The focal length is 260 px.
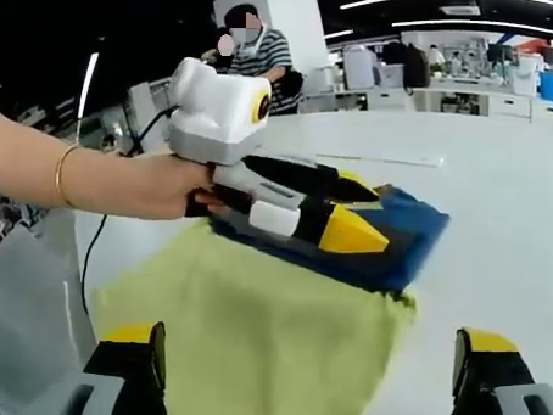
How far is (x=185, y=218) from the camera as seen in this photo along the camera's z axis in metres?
0.47

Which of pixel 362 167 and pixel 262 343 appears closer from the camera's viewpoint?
pixel 262 343

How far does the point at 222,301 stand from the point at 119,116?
20.762 feet

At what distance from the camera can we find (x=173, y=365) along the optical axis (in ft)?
0.61

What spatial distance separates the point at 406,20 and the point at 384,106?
456.5 centimetres

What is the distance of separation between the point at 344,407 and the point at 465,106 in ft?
16.36

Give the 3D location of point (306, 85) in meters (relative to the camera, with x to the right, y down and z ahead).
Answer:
(0.323, -1.433, 2.786)

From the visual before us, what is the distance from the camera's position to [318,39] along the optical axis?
2874mm

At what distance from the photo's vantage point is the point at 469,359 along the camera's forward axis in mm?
59

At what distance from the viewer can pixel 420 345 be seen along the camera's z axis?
0.500 ft

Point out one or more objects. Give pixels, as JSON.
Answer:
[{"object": "bracelet", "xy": [59, 178]}]

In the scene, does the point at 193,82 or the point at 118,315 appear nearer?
the point at 193,82

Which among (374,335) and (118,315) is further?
(118,315)

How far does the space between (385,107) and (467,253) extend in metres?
2.29

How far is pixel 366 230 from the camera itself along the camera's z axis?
15.5 cm

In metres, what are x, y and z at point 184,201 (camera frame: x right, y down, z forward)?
(-0.081, -0.005, 0.216)

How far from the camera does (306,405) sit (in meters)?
0.13

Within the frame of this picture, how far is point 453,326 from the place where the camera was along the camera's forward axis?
0.15 m
